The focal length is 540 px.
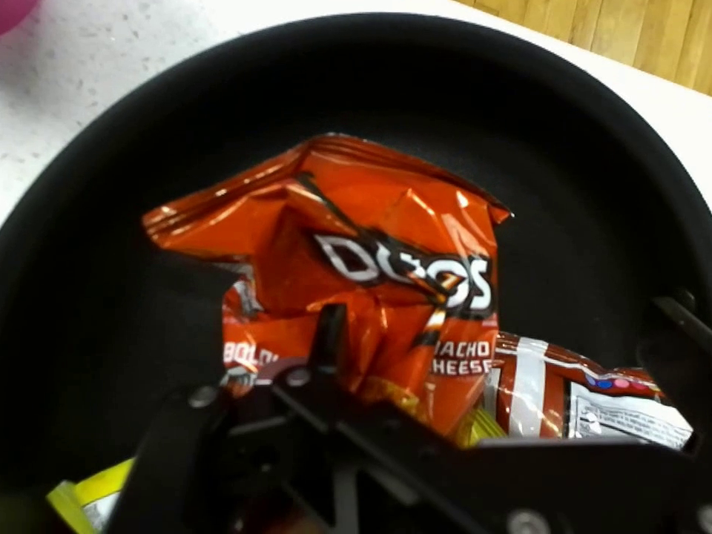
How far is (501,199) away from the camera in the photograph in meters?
0.23

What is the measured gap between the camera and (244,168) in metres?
0.21

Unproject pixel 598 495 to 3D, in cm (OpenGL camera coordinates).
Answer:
(3.6, -3.4, -7.9)

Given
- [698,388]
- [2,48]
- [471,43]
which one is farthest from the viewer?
[2,48]

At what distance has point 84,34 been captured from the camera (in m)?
0.21

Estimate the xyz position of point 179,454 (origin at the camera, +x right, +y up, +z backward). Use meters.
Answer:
(-0.029, -0.031, -0.092)

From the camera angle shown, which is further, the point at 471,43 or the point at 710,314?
the point at 710,314

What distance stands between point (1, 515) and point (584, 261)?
23.4cm

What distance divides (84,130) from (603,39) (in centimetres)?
130.3

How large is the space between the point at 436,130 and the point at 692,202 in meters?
0.10

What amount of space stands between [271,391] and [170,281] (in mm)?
115

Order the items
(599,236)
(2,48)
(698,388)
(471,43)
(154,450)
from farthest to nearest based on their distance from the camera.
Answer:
(599,236)
(2,48)
(471,43)
(698,388)
(154,450)

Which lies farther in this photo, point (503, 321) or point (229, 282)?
point (503, 321)

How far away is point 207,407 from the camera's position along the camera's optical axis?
0.10 meters

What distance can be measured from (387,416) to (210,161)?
14.2 cm

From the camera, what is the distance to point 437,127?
0.22 meters

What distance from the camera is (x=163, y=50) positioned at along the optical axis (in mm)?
215

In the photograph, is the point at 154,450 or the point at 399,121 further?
the point at 399,121

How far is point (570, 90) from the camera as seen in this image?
0.622 ft

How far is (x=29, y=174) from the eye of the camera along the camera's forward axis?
0.21 m

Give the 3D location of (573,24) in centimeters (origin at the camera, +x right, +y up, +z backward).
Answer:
(48.6, 54.1, -117.2)

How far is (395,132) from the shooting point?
0.728 ft
